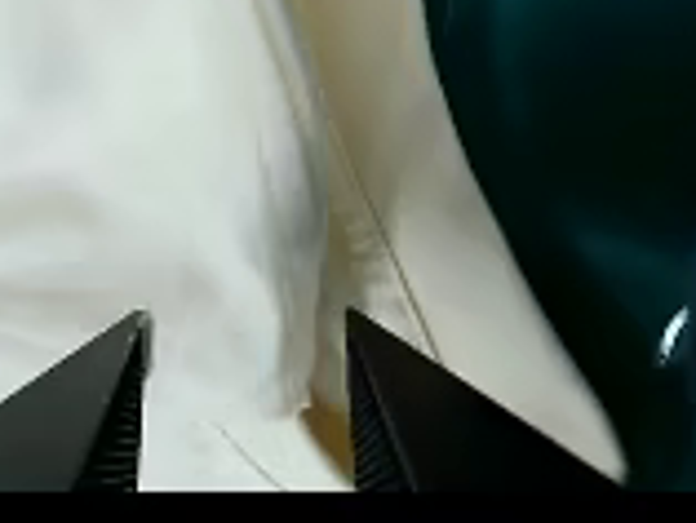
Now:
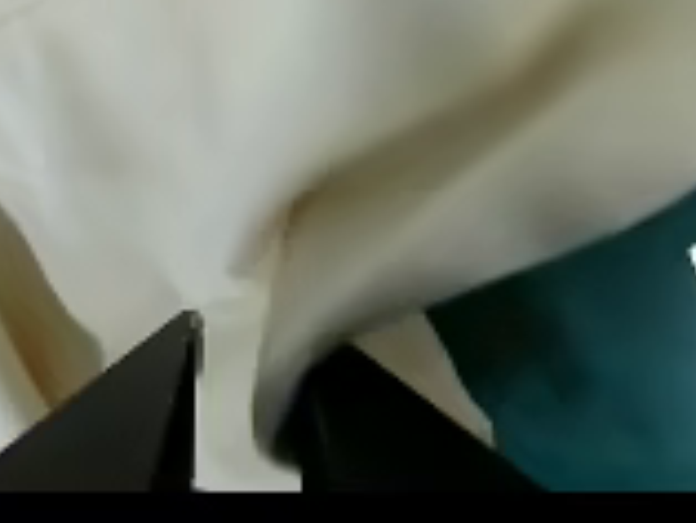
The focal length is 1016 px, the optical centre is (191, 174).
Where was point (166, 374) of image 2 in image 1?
on the gripper
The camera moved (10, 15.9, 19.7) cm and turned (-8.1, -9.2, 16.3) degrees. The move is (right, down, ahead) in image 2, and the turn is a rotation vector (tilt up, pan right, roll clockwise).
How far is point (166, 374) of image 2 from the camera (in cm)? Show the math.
Same point in image 1: it moves with the camera, so can't triangulate
Depth by eye ≈ 14.0 cm
